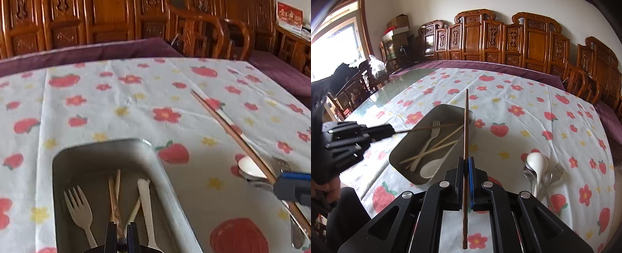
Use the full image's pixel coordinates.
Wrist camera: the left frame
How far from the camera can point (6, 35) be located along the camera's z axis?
1.023 m

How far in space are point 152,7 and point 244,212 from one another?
1235 mm

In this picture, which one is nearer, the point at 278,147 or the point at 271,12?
the point at 278,147

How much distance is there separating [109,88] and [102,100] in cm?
6.0

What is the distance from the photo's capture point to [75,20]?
1.128 meters

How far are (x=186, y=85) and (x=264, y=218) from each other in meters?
0.370

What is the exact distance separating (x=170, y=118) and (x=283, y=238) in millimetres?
280

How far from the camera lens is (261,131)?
0.445 metres

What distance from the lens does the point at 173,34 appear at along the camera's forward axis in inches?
49.32

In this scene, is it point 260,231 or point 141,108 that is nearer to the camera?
point 260,231

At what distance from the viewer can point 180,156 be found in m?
0.357

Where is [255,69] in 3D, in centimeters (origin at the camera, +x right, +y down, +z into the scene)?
(35.1, -20.7, 77.0)

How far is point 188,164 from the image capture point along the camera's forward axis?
344mm

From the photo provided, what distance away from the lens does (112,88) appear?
0.521m

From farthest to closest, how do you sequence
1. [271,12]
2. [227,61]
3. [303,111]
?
[271,12] → [227,61] → [303,111]

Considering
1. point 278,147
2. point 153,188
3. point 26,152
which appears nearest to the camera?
point 153,188

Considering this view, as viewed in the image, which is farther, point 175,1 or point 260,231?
point 175,1

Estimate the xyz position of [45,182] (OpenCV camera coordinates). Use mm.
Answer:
(-146, 72, 288)

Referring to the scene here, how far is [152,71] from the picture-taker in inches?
24.43

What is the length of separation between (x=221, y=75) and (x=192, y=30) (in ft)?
1.573

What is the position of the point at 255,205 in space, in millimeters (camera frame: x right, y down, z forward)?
(141, 101, 294)

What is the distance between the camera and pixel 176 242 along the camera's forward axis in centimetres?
23.4

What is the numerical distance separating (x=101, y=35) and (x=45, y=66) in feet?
1.339
